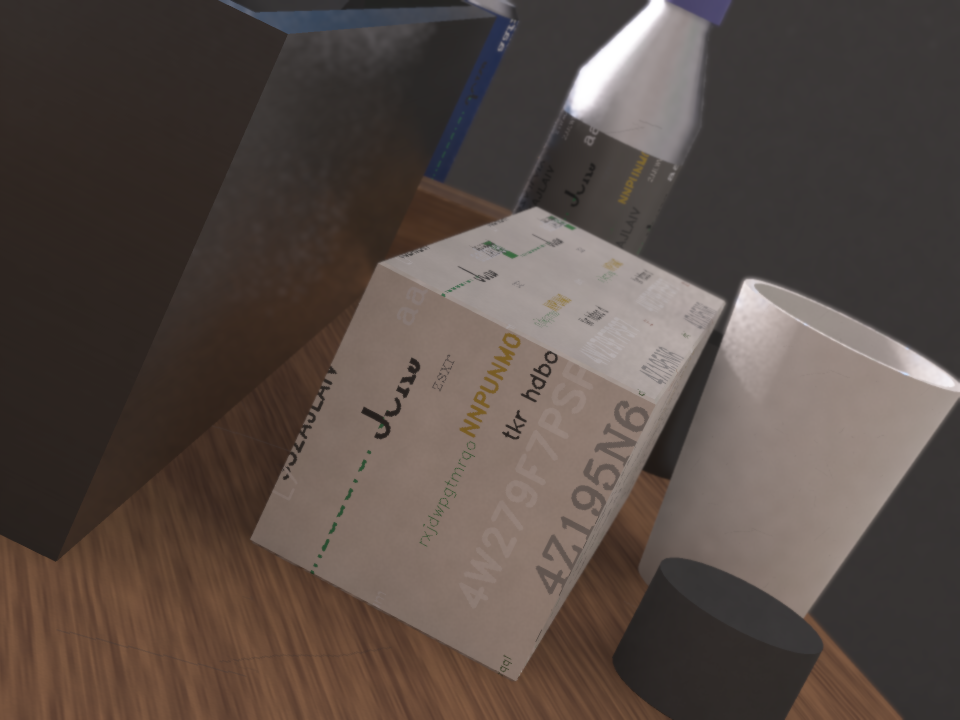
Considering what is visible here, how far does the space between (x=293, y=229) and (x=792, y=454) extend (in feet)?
0.507

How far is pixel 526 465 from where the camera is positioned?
450 mm

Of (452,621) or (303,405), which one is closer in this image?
(452,621)

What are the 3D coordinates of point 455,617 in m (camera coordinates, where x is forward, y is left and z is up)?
(0.458, 0.006, -0.060)

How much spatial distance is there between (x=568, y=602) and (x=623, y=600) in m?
0.029

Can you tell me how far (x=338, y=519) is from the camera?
0.461 metres

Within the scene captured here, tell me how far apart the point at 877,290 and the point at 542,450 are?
2588mm

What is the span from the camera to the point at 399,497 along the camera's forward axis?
0.457 meters

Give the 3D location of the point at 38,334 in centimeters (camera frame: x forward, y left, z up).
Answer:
(39.7, 9.0, 0.5)

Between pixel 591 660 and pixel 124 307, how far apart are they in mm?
168

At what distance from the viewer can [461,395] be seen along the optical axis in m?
0.450

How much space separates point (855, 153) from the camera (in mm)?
2941

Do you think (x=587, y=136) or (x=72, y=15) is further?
(x=587, y=136)

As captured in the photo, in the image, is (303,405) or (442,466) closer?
(442,466)

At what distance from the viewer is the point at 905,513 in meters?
3.006

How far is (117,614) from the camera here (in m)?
0.396

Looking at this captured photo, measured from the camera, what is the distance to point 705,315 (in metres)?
0.595
